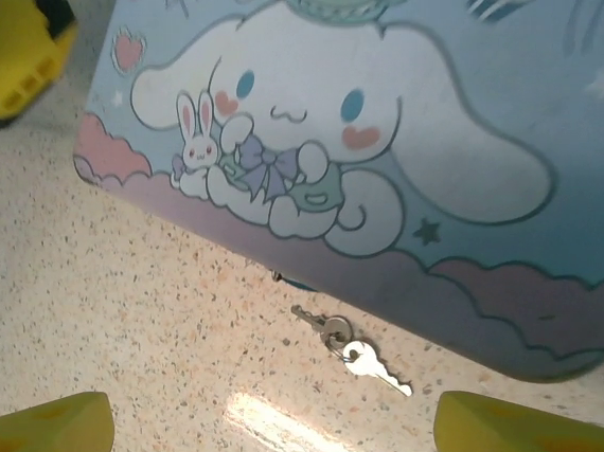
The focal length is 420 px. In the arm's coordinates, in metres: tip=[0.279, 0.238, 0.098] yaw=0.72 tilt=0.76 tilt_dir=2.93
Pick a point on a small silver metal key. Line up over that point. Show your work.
Small silver metal key: at (376, 371)
Going straight down, the gripper lands at: (379, 366)
Offset right in the picture ~ -0.001 m
Offset up in the picture ~ -0.002 m
Picture right, in the arm's axes = (cos(yaw), sin(yaw)) = (cos(0.72), sin(0.72)) = (0.752, 0.659)
Picture up, in the arm's axes = (-sin(yaw), cos(yaw)) = (-0.659, 0.752)
Move = offset right * picture right + offset up * picture up = -0.001 * (0.752, 0.659) + (-0.002) * (-0.659, 0.752) = (0.001, -0.002) m
Target = tip + move = (0.279, 0.238) + (0.001, -0.002) = (0.280, 0.236) m
Distance to move = sqrt(0.001**2 + (-0.002)**2) = 0.002 m
Already lined up (within 0.02 m)? 0.002 < 0.02, so yes
